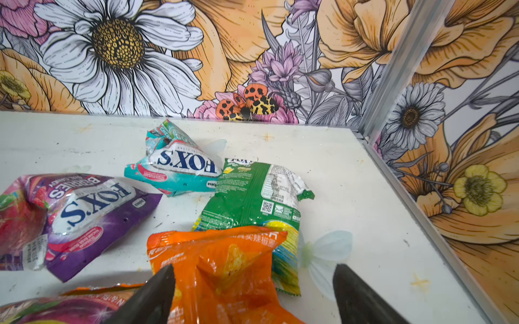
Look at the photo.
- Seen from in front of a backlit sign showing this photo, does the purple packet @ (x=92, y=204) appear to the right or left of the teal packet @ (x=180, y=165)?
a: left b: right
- a
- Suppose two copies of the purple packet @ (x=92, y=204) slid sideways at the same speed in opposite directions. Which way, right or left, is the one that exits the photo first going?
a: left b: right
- a
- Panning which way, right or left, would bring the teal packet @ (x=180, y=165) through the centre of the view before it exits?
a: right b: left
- b
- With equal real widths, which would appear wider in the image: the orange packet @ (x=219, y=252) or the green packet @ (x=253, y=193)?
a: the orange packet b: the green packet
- a
